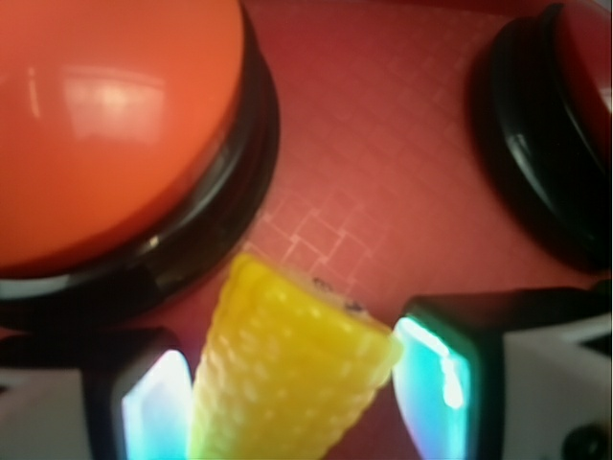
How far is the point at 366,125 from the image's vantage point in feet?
0.274

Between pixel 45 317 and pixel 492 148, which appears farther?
pixel 492 148

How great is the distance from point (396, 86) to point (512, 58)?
31 mm

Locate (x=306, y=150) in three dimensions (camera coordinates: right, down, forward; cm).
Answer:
(0.4, -2.1, 7.9)

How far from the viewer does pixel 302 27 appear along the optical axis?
88mm

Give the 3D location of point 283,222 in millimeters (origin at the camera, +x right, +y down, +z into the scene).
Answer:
(-2, -3, 74)

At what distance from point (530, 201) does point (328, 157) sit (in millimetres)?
53

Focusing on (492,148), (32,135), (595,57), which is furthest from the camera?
(492,148)

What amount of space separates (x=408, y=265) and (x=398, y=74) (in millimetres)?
56

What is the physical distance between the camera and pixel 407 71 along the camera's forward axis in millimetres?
90

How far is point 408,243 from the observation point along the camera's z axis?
0.256 feet

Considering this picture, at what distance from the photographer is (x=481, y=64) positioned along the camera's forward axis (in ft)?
0.313

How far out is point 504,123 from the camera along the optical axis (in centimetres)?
7.7

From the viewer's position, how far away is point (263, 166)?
6.6cm

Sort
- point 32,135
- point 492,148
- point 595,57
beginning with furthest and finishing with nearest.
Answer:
point 492,148 > point 595,57 > point 32,135

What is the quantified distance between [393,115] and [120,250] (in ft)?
0.248

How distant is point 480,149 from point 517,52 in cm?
2.7

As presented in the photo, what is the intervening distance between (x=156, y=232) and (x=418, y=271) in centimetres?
6.0

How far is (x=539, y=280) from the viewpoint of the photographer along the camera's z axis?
82 mm

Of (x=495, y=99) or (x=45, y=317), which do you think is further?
(x=495, y=99)

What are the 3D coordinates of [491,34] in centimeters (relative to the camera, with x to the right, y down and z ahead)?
(6.9, -6.9, 10.0)

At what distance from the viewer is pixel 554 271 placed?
0.083m

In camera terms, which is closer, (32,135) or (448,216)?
(32,135)
